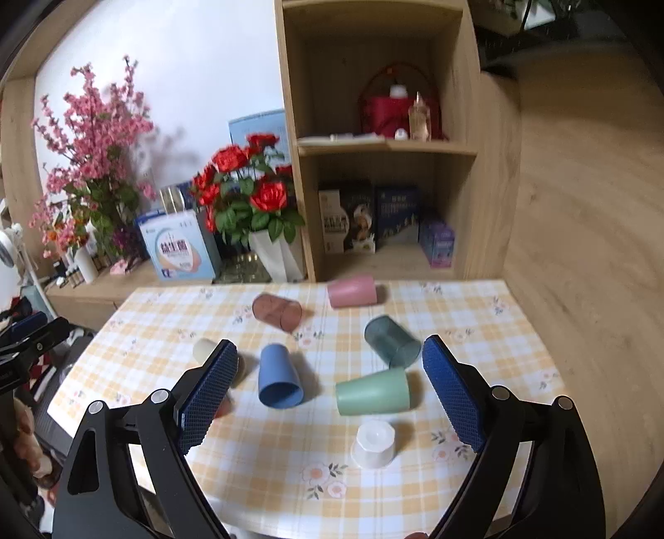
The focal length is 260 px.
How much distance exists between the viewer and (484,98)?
1.283 feet

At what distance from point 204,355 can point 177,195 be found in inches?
25.82

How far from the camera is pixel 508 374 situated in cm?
36.9

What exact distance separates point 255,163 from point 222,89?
558 mm

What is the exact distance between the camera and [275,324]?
0.54 metres

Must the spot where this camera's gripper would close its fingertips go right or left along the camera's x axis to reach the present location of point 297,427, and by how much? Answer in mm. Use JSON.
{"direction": "left", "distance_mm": 49}

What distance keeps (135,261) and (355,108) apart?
118.6 cm

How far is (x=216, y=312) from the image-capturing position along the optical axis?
2.045 ft

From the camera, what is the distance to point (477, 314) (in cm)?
52.2

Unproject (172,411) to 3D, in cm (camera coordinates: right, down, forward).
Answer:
(-5.3, 4.6, 6.7)

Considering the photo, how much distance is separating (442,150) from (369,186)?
0.33 meters

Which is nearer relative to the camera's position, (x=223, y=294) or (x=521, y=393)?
(x=521, y=393)

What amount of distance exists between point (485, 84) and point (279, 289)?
0.74 m

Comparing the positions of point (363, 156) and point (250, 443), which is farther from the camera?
point (363, 156)

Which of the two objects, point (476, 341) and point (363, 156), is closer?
point (476, 341)

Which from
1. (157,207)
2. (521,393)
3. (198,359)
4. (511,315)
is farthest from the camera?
(157,207)

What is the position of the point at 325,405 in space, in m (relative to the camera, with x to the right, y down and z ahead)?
(-0.004, 0.213, 0.385)

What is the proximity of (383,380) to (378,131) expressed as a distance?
2.122 feet

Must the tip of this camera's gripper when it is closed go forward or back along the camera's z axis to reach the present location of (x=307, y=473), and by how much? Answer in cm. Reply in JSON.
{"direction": "forward", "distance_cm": 15.4}

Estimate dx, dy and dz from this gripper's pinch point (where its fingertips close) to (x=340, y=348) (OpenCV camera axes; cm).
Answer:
(2.4, 10.8, 36.3)

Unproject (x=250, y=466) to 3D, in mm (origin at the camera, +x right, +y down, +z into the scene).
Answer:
(-115, 284, 292)

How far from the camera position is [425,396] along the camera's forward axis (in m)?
0.37

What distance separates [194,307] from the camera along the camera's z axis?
2.143ft

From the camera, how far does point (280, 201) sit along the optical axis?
1.727 ft

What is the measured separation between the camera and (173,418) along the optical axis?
0.07m

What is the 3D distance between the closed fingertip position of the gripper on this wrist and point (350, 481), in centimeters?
28.5

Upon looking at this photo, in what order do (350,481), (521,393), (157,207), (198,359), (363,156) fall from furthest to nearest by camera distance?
(157,207)
(363,156)
(198,359)
(521,393)
(350,481)
